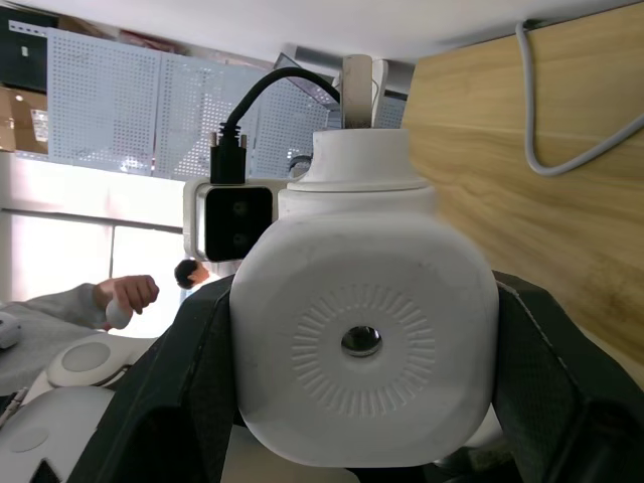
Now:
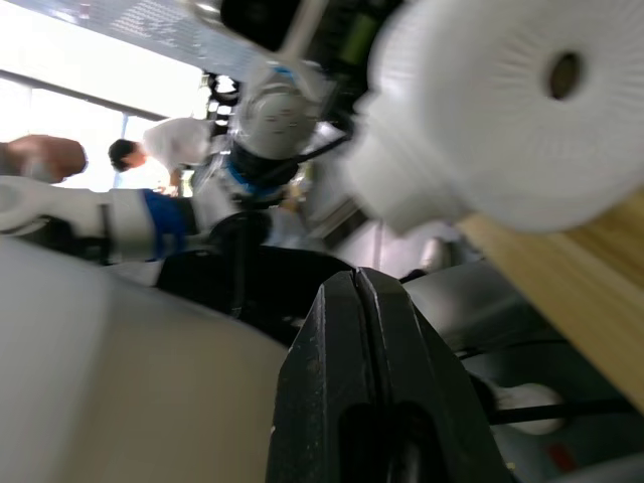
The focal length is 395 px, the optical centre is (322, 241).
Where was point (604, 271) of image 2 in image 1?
[636, 356]
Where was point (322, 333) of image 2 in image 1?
on the gripper
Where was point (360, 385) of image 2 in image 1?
on the gripper
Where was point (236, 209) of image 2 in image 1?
hidden
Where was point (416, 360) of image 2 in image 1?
on the gripper
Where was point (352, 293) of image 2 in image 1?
on the gripper
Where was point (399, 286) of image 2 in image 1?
on the gripper
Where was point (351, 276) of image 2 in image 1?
on the gripper
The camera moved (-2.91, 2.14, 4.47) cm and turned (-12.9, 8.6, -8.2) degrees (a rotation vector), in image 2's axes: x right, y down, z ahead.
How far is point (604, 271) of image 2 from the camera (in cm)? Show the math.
In image 1: (636, 356)
Lens distortion: small
Corrected for the turn = (636, 356) rotated by (12.9, -8.6, 8.2) degrees = (527, 291)
Shift in x = 527 - 604 = -77 px
Pixels from centre = 527 - 322 = 205 px
Depth = (focal length * move right - pixels from centre * move ahead) / shift = (395 * (-2.91) - 205 * 4.47) / (-77) = (-1149.45 - 916.35) / (-77) = -2065.8 / (-77) = 26.8 cm
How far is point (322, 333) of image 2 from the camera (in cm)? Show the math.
In image 1: it moves with the camera, so can't triangulate
Depth by eye ≈ 6.9 cm
